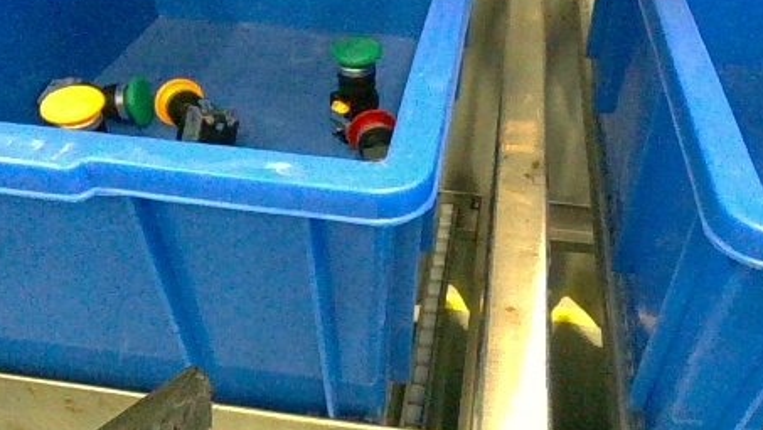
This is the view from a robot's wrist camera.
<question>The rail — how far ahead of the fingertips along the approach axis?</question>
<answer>0.250m</answer>
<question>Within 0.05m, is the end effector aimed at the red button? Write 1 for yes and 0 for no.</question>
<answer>0</answer>
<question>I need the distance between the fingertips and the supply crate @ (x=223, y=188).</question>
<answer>0.151m</answer>
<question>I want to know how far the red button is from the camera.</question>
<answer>0.523m</answer>
